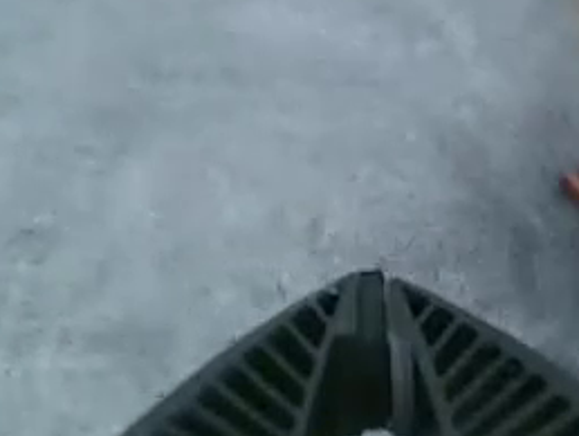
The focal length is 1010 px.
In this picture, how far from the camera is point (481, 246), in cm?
Roughly 29.4cm from the viewpoint.
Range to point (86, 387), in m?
0.284m.
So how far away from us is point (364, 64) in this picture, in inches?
I'd estimate 12.1in.
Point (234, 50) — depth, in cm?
Maybe 30.7cm.
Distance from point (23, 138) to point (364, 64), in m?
About 0.099m.
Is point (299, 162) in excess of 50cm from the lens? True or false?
False
